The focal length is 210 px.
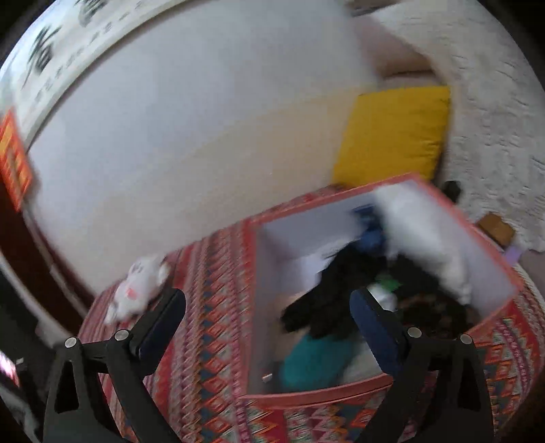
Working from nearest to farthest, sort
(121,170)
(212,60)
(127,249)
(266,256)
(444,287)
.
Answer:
(444,287) → (266,256) → (212,60) → (121,170) → (127,249)

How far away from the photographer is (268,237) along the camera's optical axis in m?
0.404

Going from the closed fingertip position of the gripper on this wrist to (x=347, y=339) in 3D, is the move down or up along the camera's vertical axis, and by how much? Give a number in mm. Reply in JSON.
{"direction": "down", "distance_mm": 95}

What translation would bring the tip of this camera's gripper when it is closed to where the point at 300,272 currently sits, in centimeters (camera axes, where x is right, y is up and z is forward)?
(6.6, -4.7, 28.4)

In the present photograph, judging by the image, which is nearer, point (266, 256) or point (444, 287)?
point (444, 287)

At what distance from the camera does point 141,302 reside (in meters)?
0.441

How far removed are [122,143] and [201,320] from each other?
0.606 meters

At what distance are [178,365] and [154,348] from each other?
36.7cm

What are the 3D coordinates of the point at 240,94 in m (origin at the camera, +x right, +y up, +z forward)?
(-0.080, 0.409, 0.532)

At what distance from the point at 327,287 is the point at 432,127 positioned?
0.454 metres

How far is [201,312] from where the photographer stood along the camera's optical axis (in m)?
0.432

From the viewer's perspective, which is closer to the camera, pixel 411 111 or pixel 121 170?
pixel 411 111

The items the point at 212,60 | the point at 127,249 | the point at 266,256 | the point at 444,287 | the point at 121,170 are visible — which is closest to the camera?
the point at 444,287

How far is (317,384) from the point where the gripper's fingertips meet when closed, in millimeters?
147

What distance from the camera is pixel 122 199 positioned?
2.078 feet

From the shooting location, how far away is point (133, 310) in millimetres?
444

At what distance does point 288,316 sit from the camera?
0.285 m

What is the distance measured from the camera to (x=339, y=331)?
0.730 feet

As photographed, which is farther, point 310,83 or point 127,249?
point 127,249

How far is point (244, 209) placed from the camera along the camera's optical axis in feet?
2.383

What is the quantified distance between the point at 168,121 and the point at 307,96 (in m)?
0.442

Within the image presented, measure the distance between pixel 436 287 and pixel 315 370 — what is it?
0.193m

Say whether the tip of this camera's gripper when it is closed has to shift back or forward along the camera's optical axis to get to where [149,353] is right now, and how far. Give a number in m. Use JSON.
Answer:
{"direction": "back", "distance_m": 0.066}

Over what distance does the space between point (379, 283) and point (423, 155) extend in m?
0.349

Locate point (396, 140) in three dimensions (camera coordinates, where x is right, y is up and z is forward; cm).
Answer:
(33.0, 23.2, 42.9)

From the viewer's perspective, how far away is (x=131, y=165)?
580 millimetres

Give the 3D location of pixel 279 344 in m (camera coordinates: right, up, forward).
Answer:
(0.017, -0.166, 0.276)
